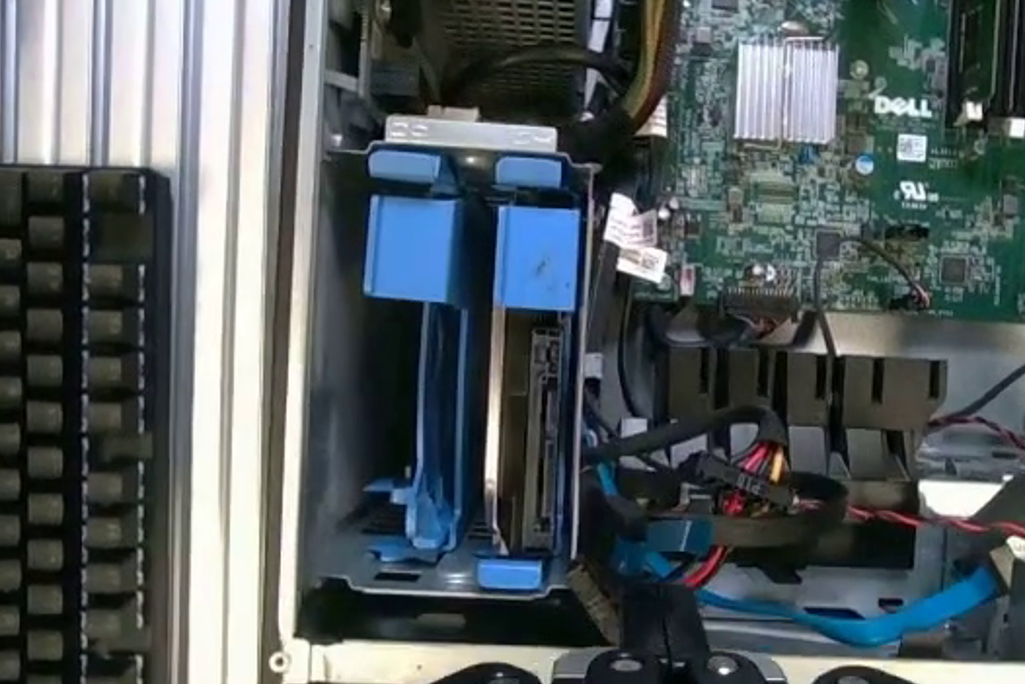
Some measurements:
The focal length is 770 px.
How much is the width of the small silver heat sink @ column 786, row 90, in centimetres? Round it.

I'd put it at 4 cm.

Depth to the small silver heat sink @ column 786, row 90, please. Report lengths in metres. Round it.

I'd estimate 0.33 m.

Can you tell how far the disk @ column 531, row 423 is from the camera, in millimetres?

It's 207 mm away.

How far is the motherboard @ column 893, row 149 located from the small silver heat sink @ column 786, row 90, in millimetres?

It comes to 57 mm.

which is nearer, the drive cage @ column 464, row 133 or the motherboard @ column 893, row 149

The drive cage sits closer.

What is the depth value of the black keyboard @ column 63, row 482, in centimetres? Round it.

32 cm, roughly.

